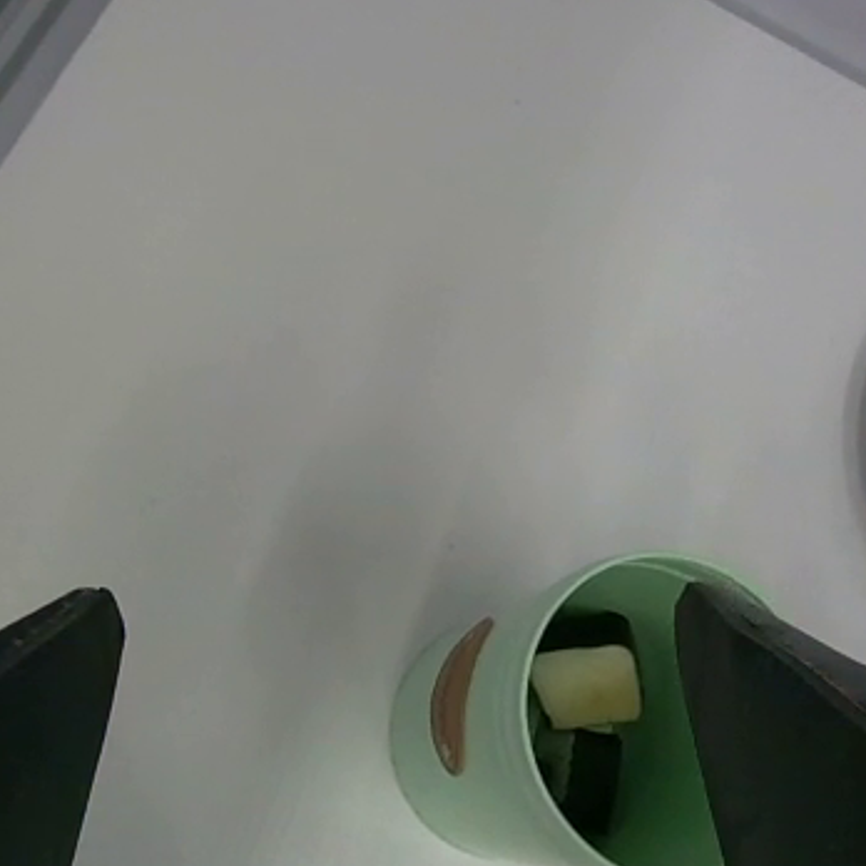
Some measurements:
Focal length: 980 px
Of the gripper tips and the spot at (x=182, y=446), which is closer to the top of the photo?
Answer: the spot at (x=182, y=446)
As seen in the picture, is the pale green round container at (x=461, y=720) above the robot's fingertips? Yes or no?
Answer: no
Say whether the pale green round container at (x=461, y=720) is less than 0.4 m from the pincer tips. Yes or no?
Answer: yes
